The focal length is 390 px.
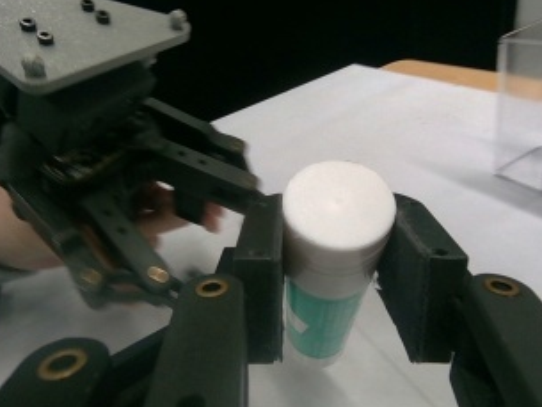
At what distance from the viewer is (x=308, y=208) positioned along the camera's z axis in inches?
3.46

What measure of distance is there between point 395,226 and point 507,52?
209 millimetres

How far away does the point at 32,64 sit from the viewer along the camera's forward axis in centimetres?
12.5

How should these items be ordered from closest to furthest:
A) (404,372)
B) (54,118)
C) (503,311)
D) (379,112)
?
(503,311) → (54,118) → (404,372) → (379,112)

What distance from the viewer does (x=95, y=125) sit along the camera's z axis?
0.536 ft

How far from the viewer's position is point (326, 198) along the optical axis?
0.296 ft

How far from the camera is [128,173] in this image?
0.179 m

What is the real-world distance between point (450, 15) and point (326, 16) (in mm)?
469

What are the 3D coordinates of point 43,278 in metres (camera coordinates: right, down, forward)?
(-0.180, 0.059, 0.319)

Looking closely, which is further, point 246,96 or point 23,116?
point 246,96

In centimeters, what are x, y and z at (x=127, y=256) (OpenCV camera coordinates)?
(-5.2, 1.9, 14.4)

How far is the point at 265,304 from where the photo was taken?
0.075 meters

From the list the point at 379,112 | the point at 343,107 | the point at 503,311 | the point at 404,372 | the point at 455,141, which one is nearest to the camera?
the point at 503,311

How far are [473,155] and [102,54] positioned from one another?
11.09 inches

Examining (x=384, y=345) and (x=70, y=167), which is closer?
(x=70, y=167)

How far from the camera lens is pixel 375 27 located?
1.182 m

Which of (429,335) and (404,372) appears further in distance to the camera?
(404,372)

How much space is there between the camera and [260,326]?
0.076 meters

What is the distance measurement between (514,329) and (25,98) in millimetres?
168

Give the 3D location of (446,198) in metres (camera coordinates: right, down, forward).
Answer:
(0.128, -0.004, 0.272)

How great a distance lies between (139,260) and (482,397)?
117 millimetres

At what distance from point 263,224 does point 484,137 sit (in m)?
0.313

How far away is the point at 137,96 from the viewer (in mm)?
170
